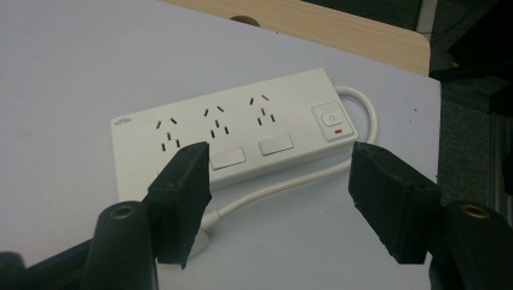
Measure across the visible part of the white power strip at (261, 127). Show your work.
True span ≈ 20.7 cm
Edges: (117, 163), (343, 107)
Apparent span = √((343 - 117)² + (163 - 107)²) = 233 px
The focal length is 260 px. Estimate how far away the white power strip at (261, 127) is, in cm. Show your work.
Distance from the camera = focal length × true span / apparent span = 260 × 20.7 / 233 = 23.1 cm
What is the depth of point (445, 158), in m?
0.924
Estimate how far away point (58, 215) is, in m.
0.225
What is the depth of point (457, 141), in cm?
95.0
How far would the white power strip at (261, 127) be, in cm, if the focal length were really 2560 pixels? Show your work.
Distance from the camera = focal length × true span / apparent span = 2560 × 20.7 / 233 = 227.4 cm
